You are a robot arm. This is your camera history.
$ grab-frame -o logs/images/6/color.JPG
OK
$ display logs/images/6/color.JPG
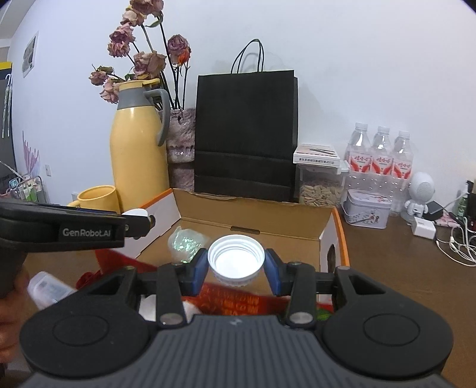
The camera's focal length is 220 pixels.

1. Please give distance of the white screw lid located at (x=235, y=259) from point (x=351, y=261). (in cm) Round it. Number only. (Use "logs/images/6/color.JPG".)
29
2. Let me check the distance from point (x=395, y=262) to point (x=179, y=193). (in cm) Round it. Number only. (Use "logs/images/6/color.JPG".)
45
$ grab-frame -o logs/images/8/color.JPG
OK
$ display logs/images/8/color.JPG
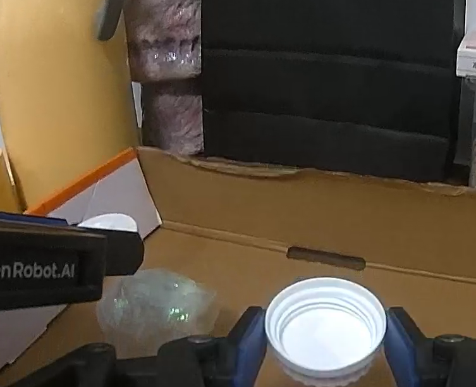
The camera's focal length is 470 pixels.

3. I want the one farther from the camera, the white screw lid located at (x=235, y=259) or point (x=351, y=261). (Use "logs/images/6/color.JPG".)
point (x=351, y=261)
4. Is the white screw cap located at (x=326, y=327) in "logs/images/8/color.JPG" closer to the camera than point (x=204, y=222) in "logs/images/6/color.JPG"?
Yep.
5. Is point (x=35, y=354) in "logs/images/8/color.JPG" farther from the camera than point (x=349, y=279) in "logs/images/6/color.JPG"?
Yep.
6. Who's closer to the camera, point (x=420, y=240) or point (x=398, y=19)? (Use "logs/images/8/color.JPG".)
point (x=420, y=240)
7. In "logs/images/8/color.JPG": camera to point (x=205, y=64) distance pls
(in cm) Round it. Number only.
48
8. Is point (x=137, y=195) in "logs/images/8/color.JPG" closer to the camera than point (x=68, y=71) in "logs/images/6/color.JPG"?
Yep.
